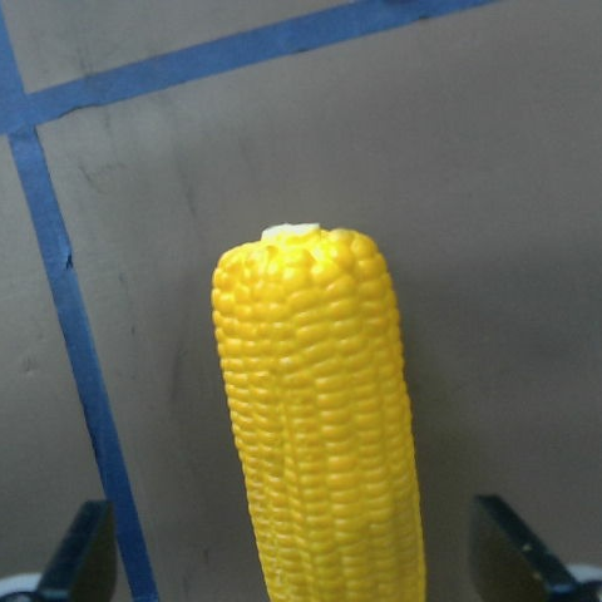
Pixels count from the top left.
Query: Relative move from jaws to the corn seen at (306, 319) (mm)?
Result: To get to the corn: 3 mm right, 55 mm up and 13 mm back.
